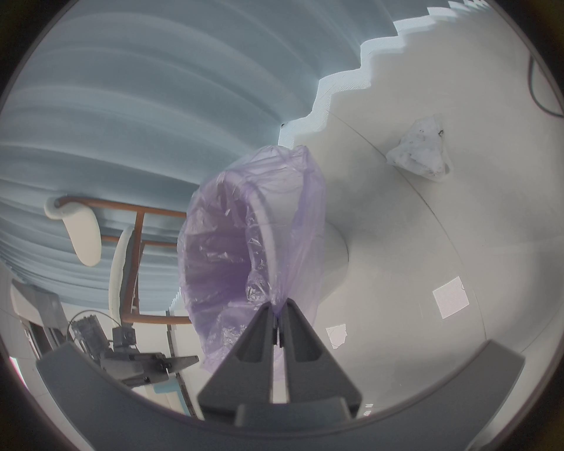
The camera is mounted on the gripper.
Prompt: Depth estimate for point (320,90), please.
A: 4.5 inches
B: 29.1 inches
C: 8.4 inches
D: 15.6 inches
Response: D

Prompt: Distance, point (358,318) to point (353,147)?
A: 14.4 inches
B: 67.9 inches
C: 31.3 inches
D: 6.6 inches
Response: A

Prompt: In this picture, how far from the camera is point (389,144)?
A: 9.7 inches
B: 2.3 inches
C: 4.7 inches
Response: A

Prompt: Between point (358,318) and point (334,305), which is further from where the shot was taken?
A: point (334,305)
B: point (358,318)
Response: A

Prompt: Could you check if point (359,106) is closer to the camera than 5.1 inches?
A: Yes
B: No
Response: B

Prompt: What's farther from the viewpoint: point (353,147) or point (386,199)?
A: point (353,147)
B: point (386,199)
Response: A

Prompt: Tell me the distance between point (386,199) and point (334,305).
A: 44.7 inches
B: 97.3 inches
C: 9.5 inches
D: 20.6 inches
Response: C

